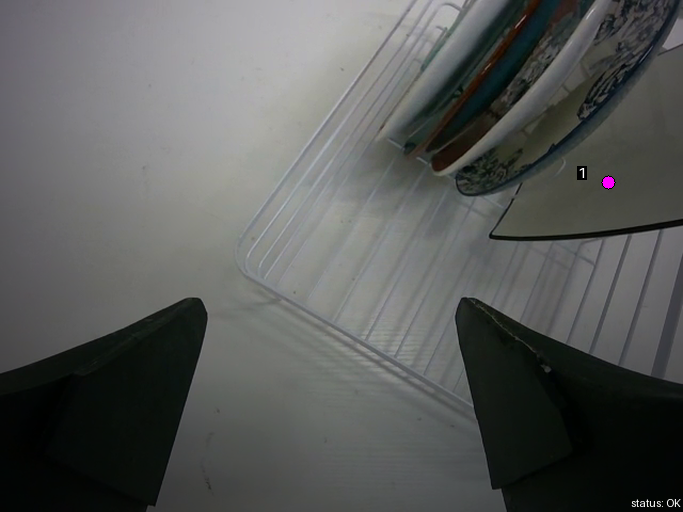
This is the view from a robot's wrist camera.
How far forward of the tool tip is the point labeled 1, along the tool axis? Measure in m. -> 0.151
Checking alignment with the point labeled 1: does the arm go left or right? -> right
